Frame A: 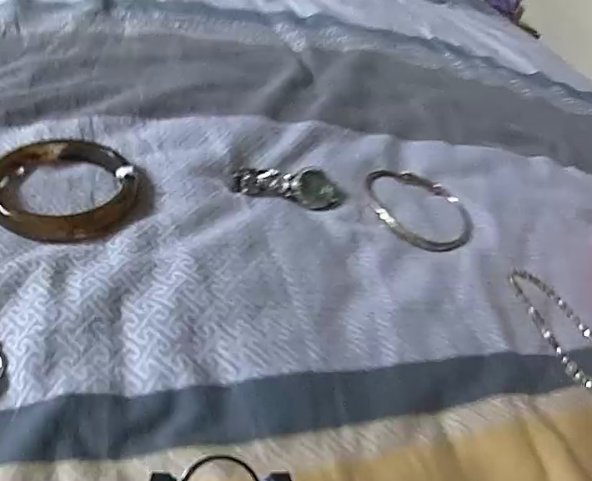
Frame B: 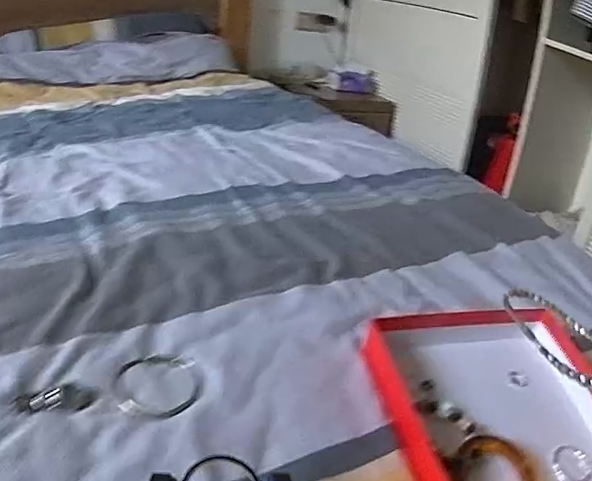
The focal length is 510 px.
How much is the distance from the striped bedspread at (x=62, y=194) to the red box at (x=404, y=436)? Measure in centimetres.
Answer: ~57.2 centimeters.
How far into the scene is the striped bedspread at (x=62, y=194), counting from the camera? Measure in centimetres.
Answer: ~68.4 centimeters.
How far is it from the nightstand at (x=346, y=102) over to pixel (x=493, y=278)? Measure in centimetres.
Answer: ~143.7 centimeters.
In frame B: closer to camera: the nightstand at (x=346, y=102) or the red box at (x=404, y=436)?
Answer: The red box.
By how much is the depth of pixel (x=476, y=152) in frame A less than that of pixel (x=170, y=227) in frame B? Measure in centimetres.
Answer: 23.0 centimeters.
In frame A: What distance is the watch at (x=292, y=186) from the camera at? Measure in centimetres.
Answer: ~27.7 centimeters.
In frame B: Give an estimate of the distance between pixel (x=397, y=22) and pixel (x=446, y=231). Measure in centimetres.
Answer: ~149.4 centimeters.
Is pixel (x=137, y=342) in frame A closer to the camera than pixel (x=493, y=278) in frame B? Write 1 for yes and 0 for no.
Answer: 1
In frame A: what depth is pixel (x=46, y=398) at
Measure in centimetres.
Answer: ~14.9 centimeters.
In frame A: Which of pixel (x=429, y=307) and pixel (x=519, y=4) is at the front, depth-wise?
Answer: Pixel (x=429, y=307).
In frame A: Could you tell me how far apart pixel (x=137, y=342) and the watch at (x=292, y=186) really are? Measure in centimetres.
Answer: ~13.3 centimeters.
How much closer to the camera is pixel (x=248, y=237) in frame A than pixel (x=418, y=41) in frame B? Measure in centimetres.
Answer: 158.3 centimeters.
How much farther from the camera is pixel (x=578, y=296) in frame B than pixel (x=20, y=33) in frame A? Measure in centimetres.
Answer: 23.3 centimeters.
